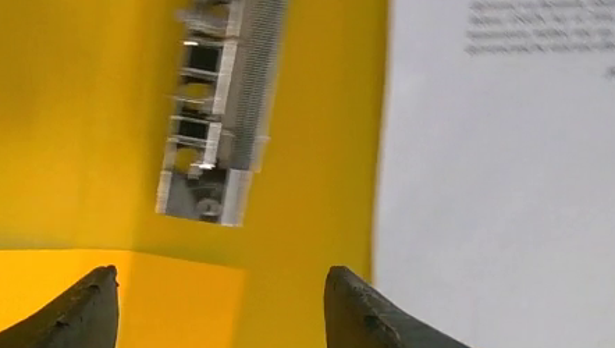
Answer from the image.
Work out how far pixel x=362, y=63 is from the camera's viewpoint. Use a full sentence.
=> The camera sees pixel x=362, y=63 at a depth of 21.0 centimeters.
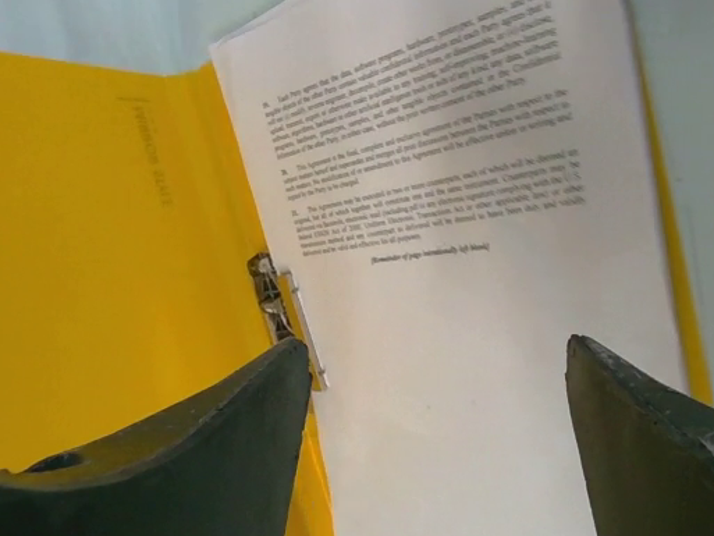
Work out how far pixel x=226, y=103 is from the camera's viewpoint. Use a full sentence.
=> The camera sees pixel x=226, y=103 at a depth of 33.7 centimeters.
